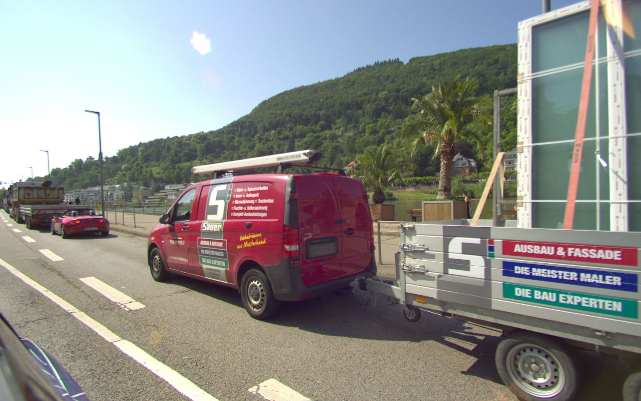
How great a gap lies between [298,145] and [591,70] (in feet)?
9.43

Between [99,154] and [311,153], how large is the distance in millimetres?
23244

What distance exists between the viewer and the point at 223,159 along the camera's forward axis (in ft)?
17.7

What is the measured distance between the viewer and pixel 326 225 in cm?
379

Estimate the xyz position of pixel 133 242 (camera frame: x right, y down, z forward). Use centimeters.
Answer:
(-693, 159, 1270)

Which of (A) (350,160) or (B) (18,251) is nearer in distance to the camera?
(B) (18,251)

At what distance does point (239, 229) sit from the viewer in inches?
173

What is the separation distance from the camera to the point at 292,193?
391cm

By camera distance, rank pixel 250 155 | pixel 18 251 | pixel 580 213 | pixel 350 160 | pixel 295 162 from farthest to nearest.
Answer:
pixel 350 160, pixel 18 251, pixel 250 155, pixel 295 162, pixel 580 213

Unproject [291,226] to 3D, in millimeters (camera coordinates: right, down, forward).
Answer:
(-269, 294, 3793)

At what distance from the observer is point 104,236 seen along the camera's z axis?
1482 cm

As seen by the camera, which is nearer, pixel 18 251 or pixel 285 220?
pixel 285 220

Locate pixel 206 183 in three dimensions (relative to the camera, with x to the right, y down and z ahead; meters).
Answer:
(-1.77, -0.24, 5.39)

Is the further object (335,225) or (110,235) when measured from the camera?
(110,235)

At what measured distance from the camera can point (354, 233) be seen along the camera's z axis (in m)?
4.17

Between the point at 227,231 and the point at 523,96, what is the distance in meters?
3.86

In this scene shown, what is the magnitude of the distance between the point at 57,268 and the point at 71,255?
232 cm

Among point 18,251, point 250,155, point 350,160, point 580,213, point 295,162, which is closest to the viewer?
point 580,213

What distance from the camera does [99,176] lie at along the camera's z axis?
2207 centimetres

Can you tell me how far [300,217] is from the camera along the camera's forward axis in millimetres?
3740

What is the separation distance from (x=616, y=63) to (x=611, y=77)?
111 millimetres

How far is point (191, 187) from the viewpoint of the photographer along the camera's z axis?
18.7 feet

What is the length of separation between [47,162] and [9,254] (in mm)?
37813
